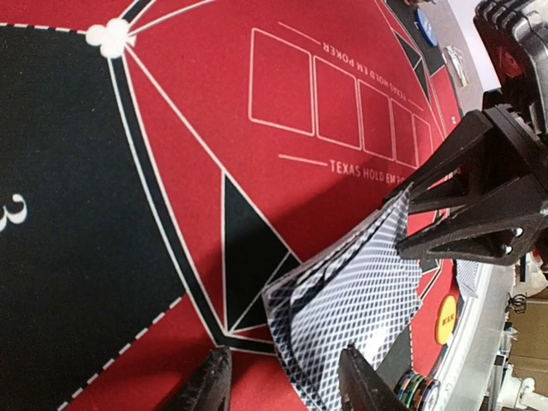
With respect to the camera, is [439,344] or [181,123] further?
[439,344]

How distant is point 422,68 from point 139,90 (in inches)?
10.05

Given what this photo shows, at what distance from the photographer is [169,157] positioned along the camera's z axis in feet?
0.284

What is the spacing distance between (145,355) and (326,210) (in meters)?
0.096

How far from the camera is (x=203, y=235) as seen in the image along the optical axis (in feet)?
0.306

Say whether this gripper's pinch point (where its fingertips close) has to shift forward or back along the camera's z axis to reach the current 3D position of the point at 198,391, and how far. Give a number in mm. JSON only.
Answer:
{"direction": "back", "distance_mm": 30}

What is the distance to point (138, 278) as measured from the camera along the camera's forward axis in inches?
3.10

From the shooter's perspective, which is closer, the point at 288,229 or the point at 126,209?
the point at 126,209

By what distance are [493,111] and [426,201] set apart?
0.068 m

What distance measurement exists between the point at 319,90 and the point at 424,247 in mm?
93

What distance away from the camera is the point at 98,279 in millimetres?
71

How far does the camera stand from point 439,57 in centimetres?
27.5

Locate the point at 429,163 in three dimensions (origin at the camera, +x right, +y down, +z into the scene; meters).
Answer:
(0.080, -0.028, 0.141)

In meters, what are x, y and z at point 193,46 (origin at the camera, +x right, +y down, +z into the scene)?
(-0.033, -0.062, 0.091)

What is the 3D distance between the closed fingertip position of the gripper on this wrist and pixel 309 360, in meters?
0.009

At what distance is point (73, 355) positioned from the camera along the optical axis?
0.063m

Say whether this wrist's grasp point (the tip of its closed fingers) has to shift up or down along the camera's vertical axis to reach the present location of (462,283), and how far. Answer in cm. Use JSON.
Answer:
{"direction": "down", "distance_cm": 2.2}

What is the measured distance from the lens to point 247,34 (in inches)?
4.19

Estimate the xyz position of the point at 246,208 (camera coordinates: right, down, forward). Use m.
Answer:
(-0.013, -0.002, 0.105)

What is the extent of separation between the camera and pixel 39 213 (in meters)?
0.060

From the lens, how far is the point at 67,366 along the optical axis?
61mm

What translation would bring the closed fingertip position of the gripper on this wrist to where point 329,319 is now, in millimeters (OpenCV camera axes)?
(16, -14, 6)

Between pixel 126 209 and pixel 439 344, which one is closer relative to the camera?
pixel 126 209

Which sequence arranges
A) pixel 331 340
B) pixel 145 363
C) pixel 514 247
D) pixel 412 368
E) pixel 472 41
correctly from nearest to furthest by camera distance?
pixel 145 363 → pixel 331 340 → pixel 514 247 → pixel 412 368 → pixel 472 41

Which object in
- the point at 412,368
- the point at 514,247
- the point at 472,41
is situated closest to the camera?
the point at 514,247

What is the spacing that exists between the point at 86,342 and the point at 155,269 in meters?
0.033

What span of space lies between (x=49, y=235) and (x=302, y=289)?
3.12 inches
